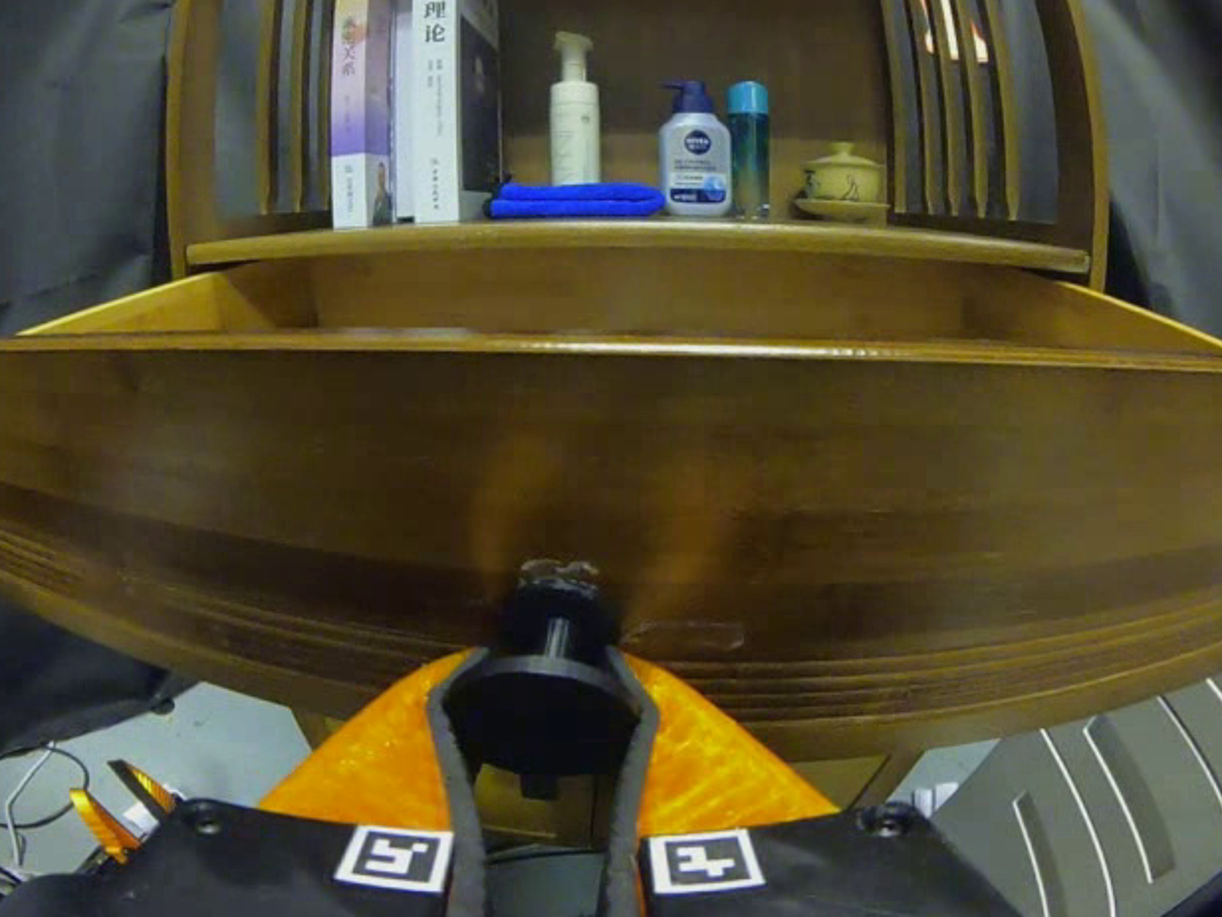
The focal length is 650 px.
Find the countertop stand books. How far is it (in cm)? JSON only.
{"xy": [429, 84], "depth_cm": 41.9}
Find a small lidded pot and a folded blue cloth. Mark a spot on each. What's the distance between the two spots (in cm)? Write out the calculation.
Small lidded pot: at (844, 177), depth ≈ 49.3 cm
Folded blue cloth: at (578, 197), depth ≈ 47.3 cm
Offset across the image ≈ 23.5 cm
Depth offset = 49.3 - 47.3 = 2.0 cm
Total distance = √(offset across the image² + depth offset²) = √(23.5² + 2.0²) = 23.6 cm
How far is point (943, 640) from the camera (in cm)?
14.3
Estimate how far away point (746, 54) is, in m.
0.549
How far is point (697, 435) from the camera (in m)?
0.129
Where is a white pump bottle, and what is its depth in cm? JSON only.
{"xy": [572, 108], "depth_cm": 49.9}
